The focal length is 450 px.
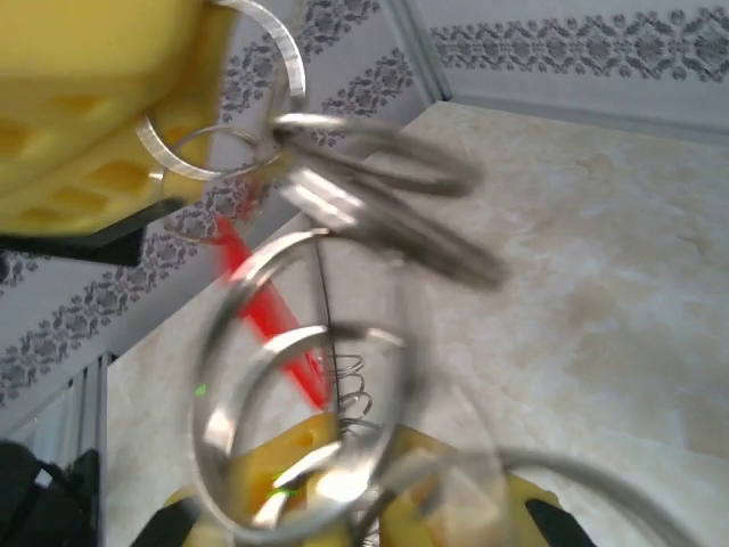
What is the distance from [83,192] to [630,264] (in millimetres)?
409

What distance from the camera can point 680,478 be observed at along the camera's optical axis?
10.41 inches

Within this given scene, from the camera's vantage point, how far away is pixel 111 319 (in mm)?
724

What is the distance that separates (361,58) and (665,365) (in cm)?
64.1

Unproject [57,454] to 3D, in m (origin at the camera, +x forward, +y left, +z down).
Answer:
(0.601, 0.417, 0.238)

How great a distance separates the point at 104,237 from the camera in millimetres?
95

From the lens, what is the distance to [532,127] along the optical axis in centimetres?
58.5

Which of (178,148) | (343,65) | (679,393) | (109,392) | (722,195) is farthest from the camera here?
(343,65)

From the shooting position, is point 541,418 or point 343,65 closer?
point 541,418

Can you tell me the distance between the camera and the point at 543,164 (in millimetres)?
523

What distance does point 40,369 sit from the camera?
70.4 cm

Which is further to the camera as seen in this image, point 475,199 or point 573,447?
point 475,199

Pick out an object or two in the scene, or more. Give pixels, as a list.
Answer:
- red key (264, 313)

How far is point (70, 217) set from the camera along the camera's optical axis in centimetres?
7.9

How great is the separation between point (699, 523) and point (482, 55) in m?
0.631

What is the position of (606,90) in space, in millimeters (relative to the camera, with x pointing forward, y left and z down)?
(530, -289, -224)

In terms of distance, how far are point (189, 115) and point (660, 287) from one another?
388 millimetres

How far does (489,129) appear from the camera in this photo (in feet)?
2.082
